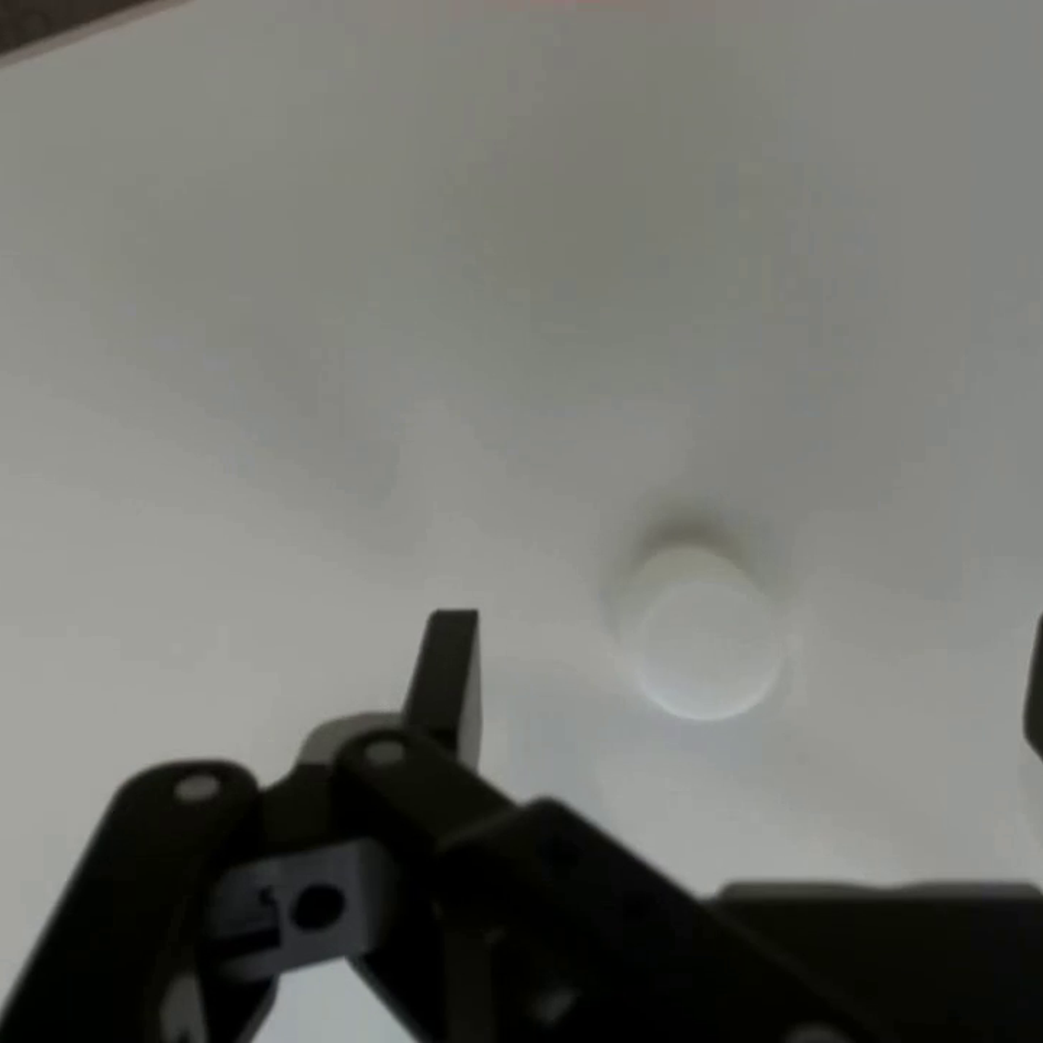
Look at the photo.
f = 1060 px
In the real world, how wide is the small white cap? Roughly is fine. 3 centimetres
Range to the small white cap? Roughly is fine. 18 centimetres
